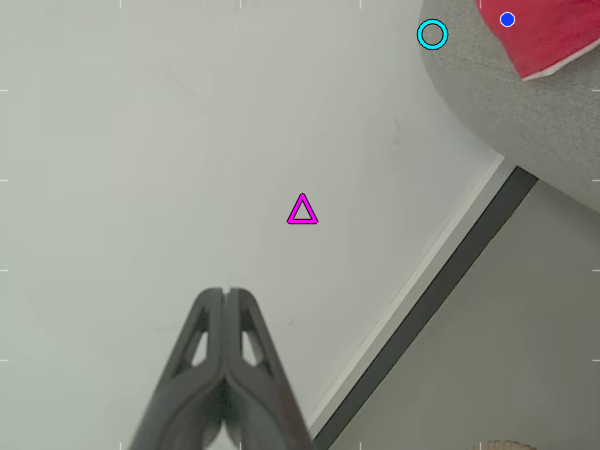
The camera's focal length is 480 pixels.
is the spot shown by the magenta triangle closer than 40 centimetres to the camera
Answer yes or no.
no

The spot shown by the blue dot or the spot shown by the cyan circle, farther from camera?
the spot shown by the cyan circle

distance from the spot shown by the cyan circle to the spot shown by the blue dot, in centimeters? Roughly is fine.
approximately 15 centimetres

